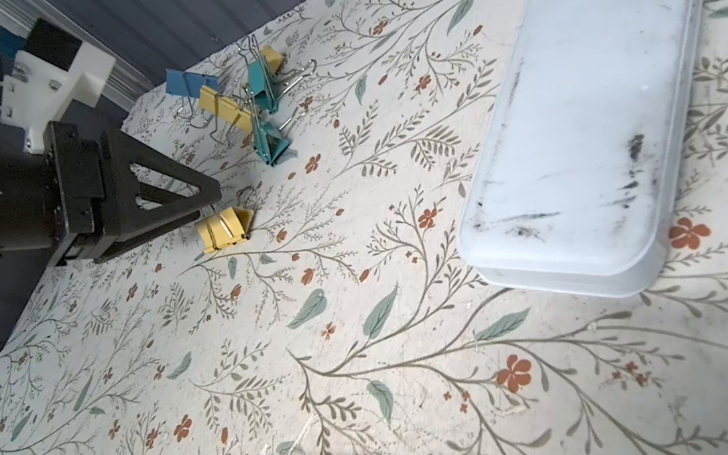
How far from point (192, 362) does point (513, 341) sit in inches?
10.24

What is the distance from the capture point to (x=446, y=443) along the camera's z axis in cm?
19.3

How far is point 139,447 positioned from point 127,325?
0.440 ft

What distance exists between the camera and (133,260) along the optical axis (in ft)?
1.73

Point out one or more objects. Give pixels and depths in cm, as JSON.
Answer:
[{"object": "yellow clip", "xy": [226, 229], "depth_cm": 39.9}, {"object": "translucent grey-white lid", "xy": [588, 99], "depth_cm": 18.9}]

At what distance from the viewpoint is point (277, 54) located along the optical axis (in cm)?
50.4

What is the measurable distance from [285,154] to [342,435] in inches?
9.73

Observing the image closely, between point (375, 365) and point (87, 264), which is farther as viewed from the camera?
point (87, 264)

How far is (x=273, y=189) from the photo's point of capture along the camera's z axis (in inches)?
15.94

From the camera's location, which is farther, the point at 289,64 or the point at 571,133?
the point at 289,64

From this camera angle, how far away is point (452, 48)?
1.079ft

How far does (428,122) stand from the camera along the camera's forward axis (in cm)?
30.8

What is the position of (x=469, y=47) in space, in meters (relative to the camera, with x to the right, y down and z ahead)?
(0.076, -0.117, 0.317)

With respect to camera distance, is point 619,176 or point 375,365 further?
point 375,365

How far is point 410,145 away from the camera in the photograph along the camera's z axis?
0.31 meters

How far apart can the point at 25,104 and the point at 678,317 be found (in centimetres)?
40.5

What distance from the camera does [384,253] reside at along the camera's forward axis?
278 mm

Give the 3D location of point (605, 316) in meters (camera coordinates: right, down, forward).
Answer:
(0.101, 0.034, 0.170)
